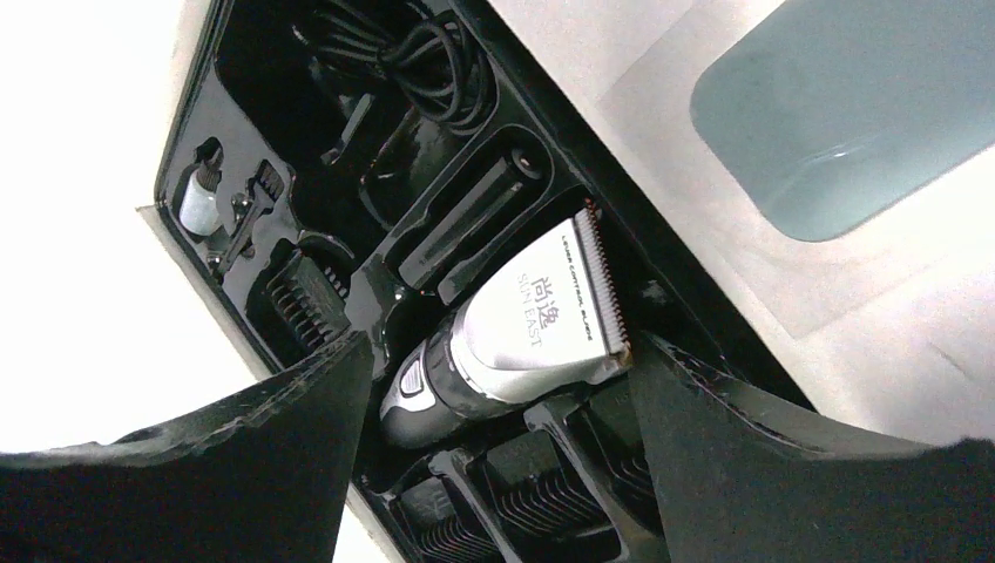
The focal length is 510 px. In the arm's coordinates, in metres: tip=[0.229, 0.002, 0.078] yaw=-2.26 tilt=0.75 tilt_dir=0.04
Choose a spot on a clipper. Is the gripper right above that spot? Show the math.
Clipper: pixel (533, 323)
Spot straight below the gripper: (500, 341)
Offset right in the image ≈ 0.013 m
Offset up in the image ≈ 0.011 m
Image right, in the arm's axes = (cos(yaw), sin(yaw)) = (cos(-2.26), sin(-2.26)) = (-0.636, -0.772)
Image up, in the arm's axes = (-sin(yaw), cos(yaw)) = (0.772, -0.636)
Move = offset right × image right + offset up × image up = 0.013 × (-0.636, -0.772) + 0.011 × (0.772, -0.636) = (0.000, -0.017) m
Target = tip + move = (0.229, 0.002) + (0.000, -0.017) = (0.229, -0.015) m
Distance to move = √(0.000² + (-0.017)²) = 0.017 m
Lined up (within 0.02 m)? 0.017 < 0.02, so yes
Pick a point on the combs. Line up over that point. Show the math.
Combs: pixel (518, 481)
Spot straight below the gripper: (500, 341)
Offset right in the image ≈ -0.006 m, ignoring height (the point only appears right of the landing spot because of the viewpoint)
Offset up in the image ≈ -0.071 m
Image right, in the arm's axes = (cos(yaw), sin(yaw)) = (cos(-2.26), sin(-2.26)) = (-0.636, -0.772)
Image up, in the arm's axes = (-sin(yaw), cos(yaw)) = (0.772, -0.636)
Move = offset right × image right + offset up × image up = -0.006 × (-0.636, -0.772) + (-0.071) × (0.772, -0.636) = (-0.051, 0.050) m
Target = tip + move = (0.229, 0.002) + (-0.051, 0.050) = (0.178, 0.052) m
Distance to move = √((-0.051)² + 0.050²) = 0.071 m
Lined up to begin with (within 0.02 m)? 0.071 ≥ 0.02, so no
